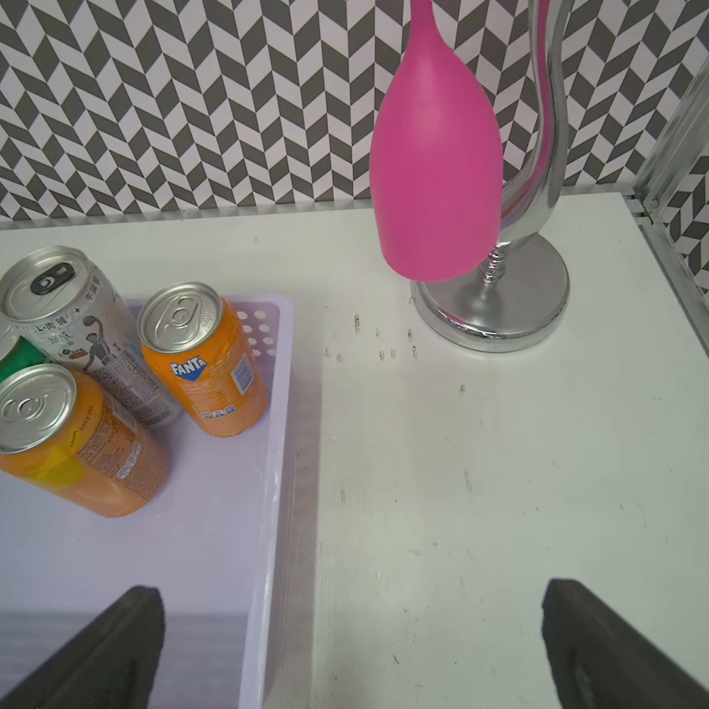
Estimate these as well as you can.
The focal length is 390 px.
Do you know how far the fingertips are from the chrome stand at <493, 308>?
32 centimeters
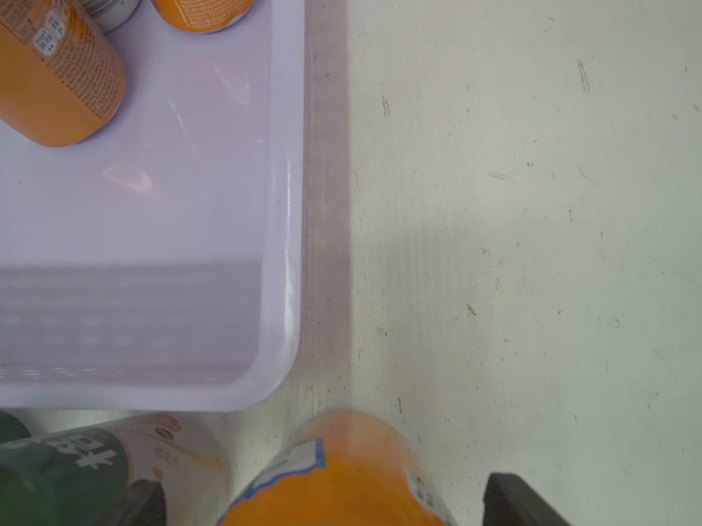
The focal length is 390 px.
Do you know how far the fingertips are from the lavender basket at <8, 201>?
22 centimeters
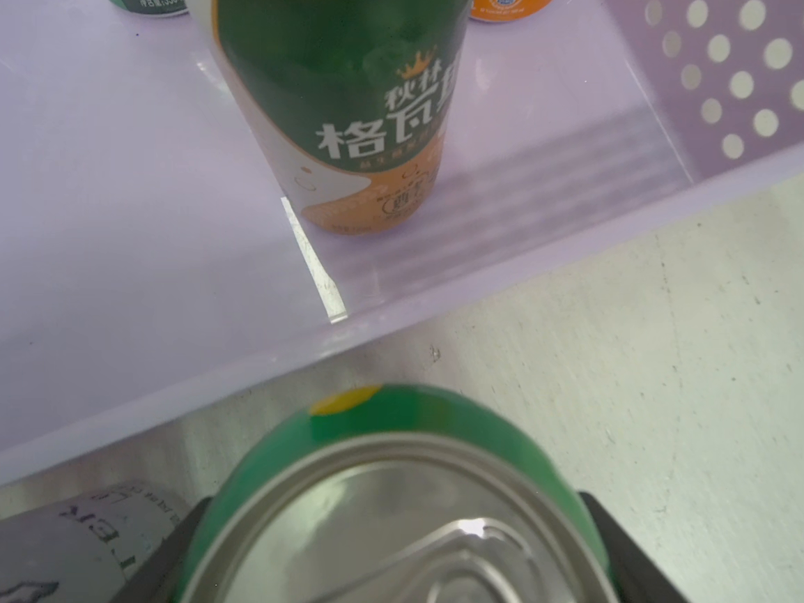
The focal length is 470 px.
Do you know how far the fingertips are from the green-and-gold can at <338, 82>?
8 centimeters
